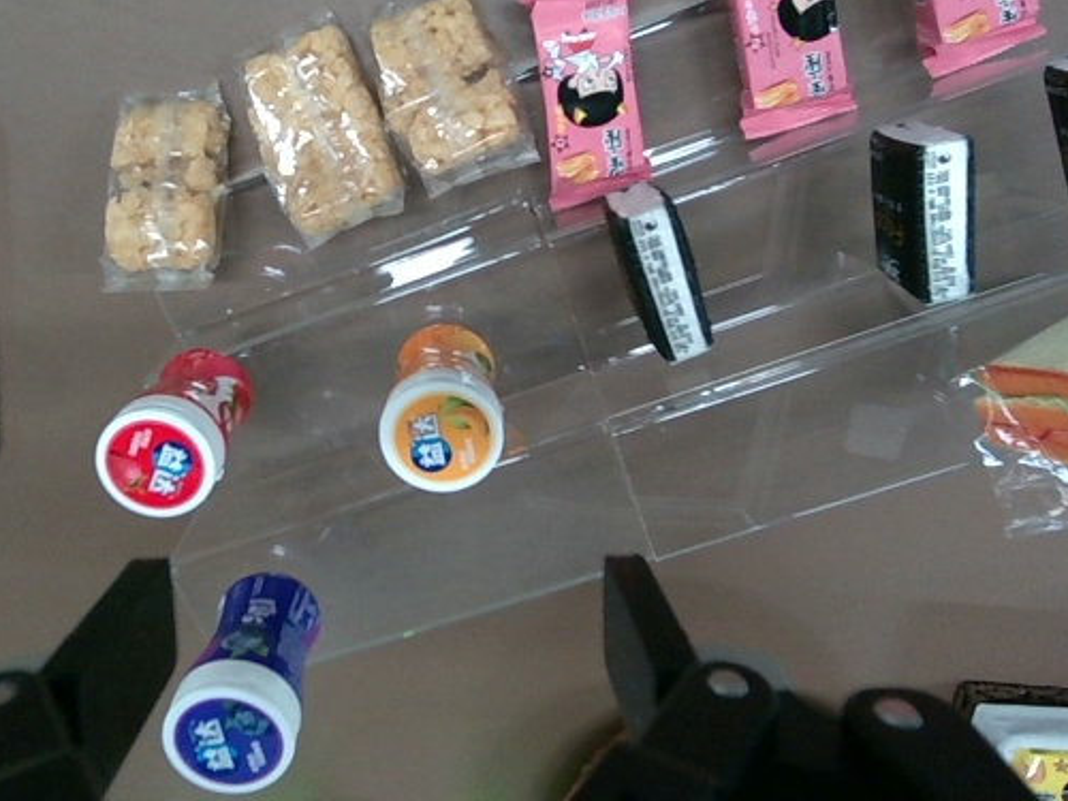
From the point of view of a person staring straight into this camera, is the puffed rice bars toward their right or left?
Answer: Right
To slide the red-lidded bottle at pixel (169, 447) toward the orange-lidded bottle at pixel (443, 406), which way do I push it, right or left, from the camera's view?
Answer: Right
Reading across the image the way English is read, which one comes earlier, the red-lidded bottle at pixel (169, 447) or the orange-lidded bottle at pixel (443, 406)?
Answer: The red-lidded bottle
Suppose the photo is turned upside down. Does the orange-lidded bottle at pixel (443, 406) end up nearer the bottom than the puffed rice bars?
Answer: No
